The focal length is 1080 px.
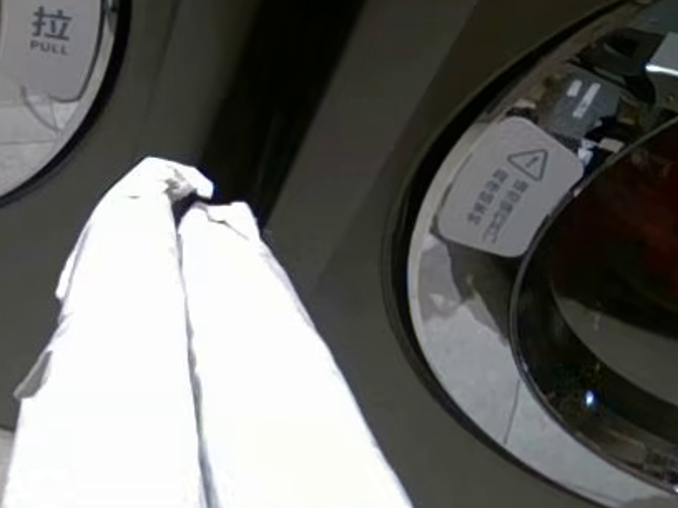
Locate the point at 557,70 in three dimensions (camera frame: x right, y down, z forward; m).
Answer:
(0.100, -0.089, 0.570)

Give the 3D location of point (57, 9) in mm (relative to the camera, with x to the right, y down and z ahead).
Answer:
(-159, -139, 595)

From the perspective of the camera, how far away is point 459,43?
569 mm

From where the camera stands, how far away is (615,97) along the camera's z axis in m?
0.577

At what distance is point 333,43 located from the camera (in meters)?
0.613

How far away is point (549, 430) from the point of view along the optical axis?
82.0 centimetres

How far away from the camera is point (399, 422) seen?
0.873 m

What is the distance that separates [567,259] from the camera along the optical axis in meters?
0.686

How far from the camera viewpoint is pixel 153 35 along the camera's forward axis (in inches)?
24.03

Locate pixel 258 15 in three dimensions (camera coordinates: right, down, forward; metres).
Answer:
(-0.048, -0.131, 0.604)

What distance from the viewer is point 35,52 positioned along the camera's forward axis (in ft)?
2.052

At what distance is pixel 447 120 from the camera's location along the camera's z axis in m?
0.610
